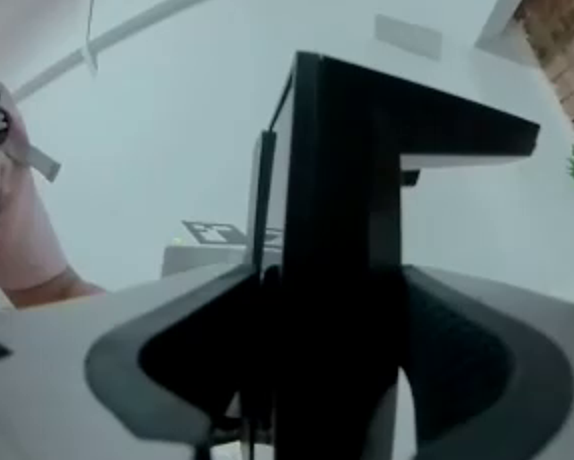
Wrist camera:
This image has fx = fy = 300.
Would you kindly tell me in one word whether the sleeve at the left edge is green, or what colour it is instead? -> Pink
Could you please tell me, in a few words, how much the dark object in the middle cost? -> Sorry, the photo can't show that.
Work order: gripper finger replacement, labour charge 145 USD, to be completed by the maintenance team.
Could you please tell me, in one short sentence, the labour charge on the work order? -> The labour charge is 145 USD.
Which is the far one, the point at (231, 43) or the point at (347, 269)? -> The point at (231, 43) sits farther back.
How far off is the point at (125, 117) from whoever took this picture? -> The camera is 1127 mm from the point at (125, 117).
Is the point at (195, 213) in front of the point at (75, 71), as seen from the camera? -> Yes.
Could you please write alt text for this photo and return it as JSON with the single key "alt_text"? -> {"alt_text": "Close view of a dark, angular object between two gripper fingers above a pale surface, with part of a person in pink at the left."}
